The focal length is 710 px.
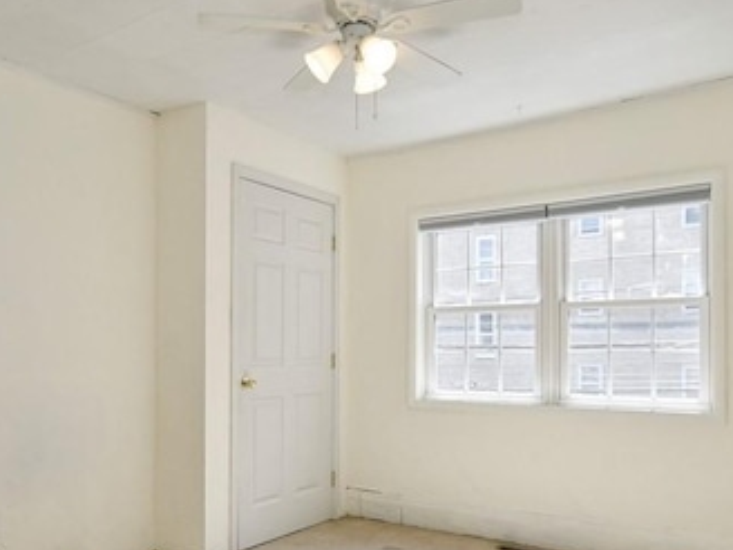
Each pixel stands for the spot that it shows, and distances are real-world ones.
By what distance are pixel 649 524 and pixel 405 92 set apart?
102 inches

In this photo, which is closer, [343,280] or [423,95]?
[423,95]

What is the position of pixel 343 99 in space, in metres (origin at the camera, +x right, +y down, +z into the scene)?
(-0.14, -0.92, 3.84)

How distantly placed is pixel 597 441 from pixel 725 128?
1.72 meters

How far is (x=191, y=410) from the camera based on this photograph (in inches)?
147

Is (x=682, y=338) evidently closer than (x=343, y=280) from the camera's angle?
Yes

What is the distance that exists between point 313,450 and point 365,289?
1.13 meters

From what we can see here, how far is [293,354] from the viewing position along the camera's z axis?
4.35 metres

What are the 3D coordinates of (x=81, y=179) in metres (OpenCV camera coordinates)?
(-1.49, -0.49, 3.63)

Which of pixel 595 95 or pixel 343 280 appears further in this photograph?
pixel 343 280

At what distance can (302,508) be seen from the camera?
4.32 meters

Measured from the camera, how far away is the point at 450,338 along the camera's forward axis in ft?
15.0

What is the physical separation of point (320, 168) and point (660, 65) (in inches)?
80.7

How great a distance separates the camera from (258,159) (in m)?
4.18

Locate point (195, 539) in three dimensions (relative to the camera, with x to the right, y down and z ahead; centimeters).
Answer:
(-92, 142, 362)

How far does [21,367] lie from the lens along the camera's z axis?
3.23m

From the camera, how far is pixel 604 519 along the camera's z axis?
3.86 m

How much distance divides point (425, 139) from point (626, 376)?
186 centimetres

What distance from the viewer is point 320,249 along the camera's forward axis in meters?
4.65

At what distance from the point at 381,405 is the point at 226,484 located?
1.28 meters

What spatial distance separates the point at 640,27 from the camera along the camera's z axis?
314cm
